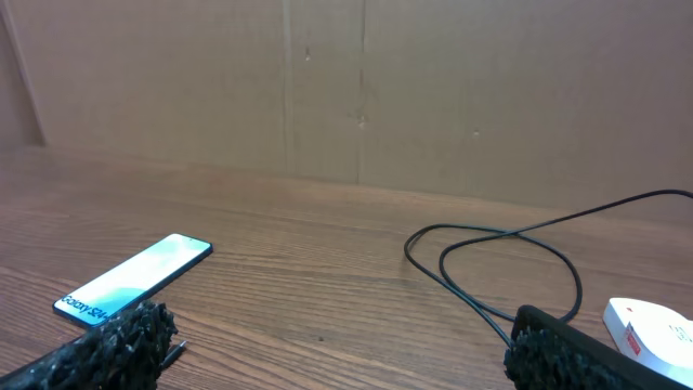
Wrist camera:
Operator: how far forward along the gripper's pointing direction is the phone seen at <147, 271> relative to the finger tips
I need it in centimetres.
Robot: 26.0 cm in the pointing direction.
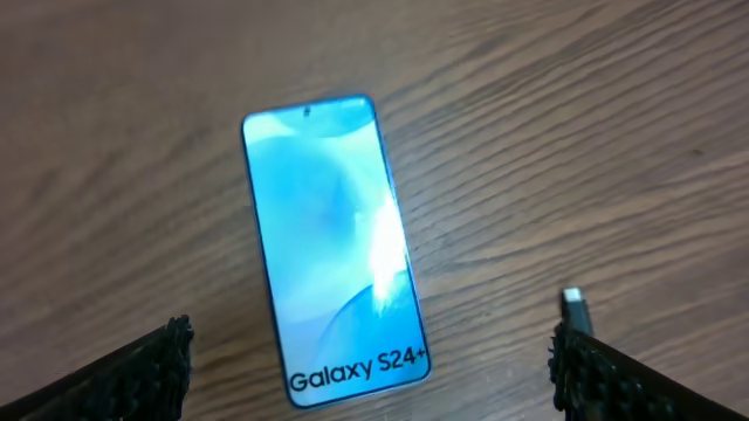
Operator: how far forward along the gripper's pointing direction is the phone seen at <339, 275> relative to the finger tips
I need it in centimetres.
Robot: 9.4 cm in the pointing direction.
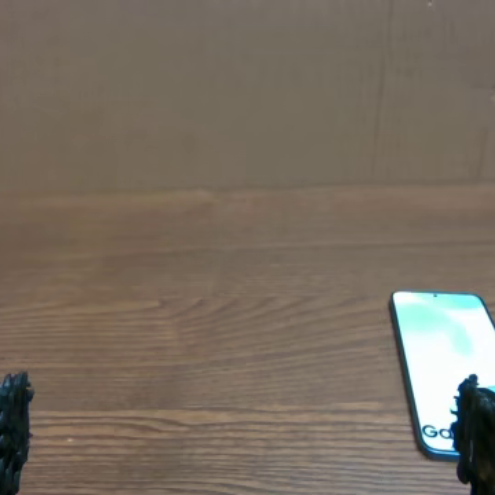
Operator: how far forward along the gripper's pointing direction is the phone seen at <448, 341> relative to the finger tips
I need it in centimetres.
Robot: 20.1 cm in the pointing direction.
